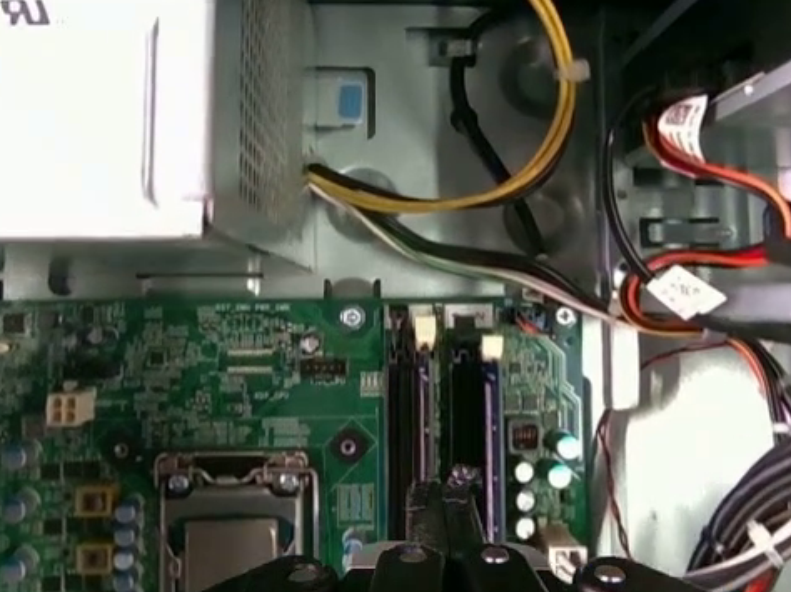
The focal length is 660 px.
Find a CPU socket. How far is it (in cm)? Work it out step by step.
Position in the image: (227, 534)
Edges: (158, 530), (320, 521)
Size in the image = √((320 - 158)² + (530 - 521)²) = 162 px
Real size ≈ 5.2 cm
Depth = focal length × real size / size in the image = 660 × 5.2 / 162 = 21.2 cm
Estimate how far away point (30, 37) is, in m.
0.084
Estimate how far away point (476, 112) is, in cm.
24.2
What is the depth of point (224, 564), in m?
0.212
